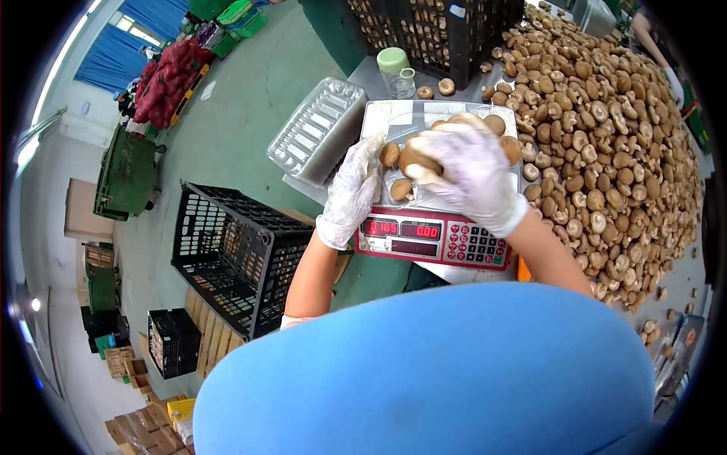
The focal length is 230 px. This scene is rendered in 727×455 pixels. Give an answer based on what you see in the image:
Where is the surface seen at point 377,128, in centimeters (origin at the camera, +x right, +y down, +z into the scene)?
(2.4, -19.0, 40.5)

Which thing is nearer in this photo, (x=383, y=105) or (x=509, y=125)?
(x=509, y=125)

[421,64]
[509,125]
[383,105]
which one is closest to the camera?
[509,125]

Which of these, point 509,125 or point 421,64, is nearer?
point 509,125

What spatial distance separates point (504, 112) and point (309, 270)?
17.53 inches

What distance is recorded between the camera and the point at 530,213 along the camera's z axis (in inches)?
8.96

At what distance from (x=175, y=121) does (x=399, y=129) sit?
3525 mm

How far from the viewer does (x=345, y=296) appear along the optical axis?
1.319 m

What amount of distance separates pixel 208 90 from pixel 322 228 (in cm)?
309.6

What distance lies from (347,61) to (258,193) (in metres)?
1.170

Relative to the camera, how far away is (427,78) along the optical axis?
1.630 feet

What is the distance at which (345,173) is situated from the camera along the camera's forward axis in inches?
12.67

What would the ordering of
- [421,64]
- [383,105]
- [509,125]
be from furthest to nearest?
1. [421,64]
2. [383,105]
3. [509,125]

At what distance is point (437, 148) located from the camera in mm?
228

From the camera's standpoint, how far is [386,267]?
1273 mm

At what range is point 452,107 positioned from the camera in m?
0.366

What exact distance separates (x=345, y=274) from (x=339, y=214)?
1.007 meters

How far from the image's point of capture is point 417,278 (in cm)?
54.7

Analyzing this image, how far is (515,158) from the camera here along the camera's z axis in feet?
0.970

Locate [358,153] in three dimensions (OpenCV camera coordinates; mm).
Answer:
(-9, -110, 319)

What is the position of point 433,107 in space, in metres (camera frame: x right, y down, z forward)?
(0.127, -0.227, 0.374)

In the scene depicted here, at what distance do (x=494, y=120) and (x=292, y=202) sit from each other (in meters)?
1.318
